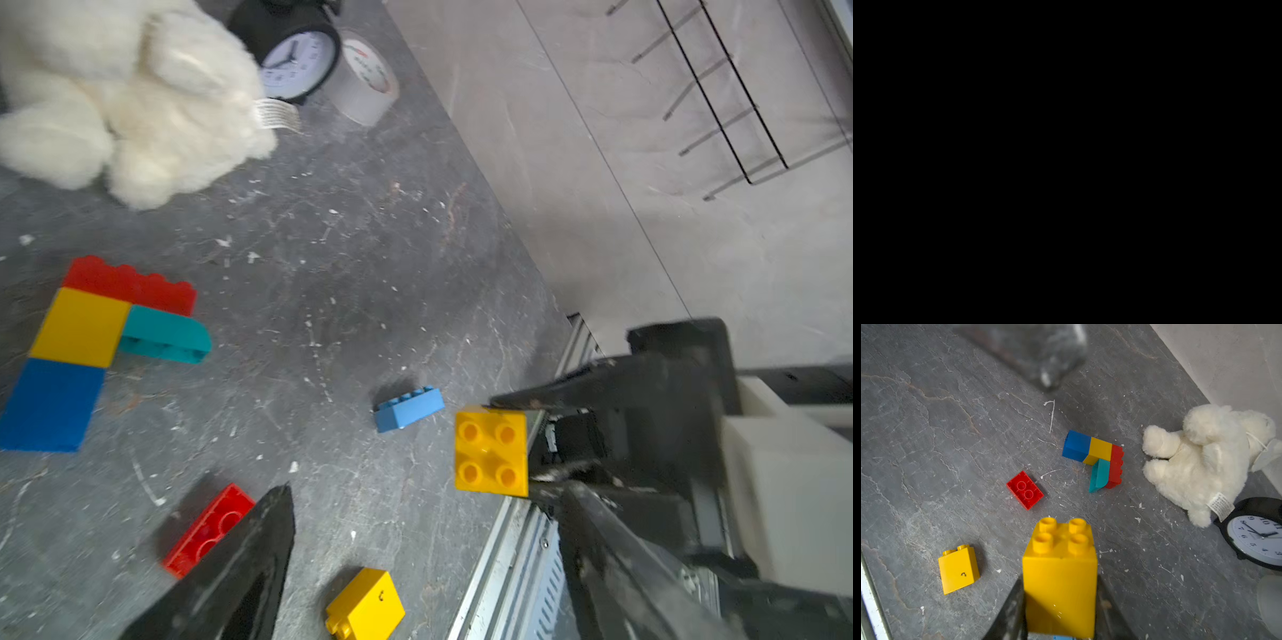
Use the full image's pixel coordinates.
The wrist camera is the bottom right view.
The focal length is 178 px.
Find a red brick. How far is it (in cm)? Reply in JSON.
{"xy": [1025, 490], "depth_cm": 26.1}
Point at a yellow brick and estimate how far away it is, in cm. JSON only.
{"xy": [1059, 575], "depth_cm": 7.0}
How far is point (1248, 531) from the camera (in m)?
0.294
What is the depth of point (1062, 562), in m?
0.069
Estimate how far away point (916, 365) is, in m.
0.299
